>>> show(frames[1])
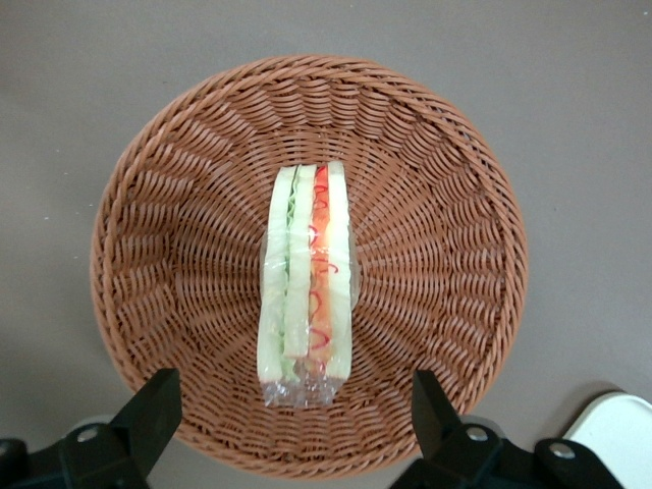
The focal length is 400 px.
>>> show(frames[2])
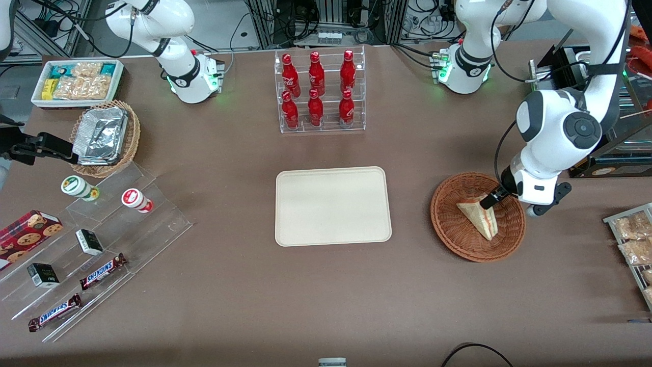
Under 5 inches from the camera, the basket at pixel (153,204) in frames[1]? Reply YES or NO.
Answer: NO
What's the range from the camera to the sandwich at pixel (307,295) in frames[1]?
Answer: Approximately 8.2 inches
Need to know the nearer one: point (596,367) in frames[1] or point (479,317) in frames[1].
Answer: Point (479,317) in frames[1]
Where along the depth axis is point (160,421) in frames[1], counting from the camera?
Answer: Approximately 5.1 inches
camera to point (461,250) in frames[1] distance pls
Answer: Approximately 11.9 inches
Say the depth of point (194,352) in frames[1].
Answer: Approximately 12.3 inches
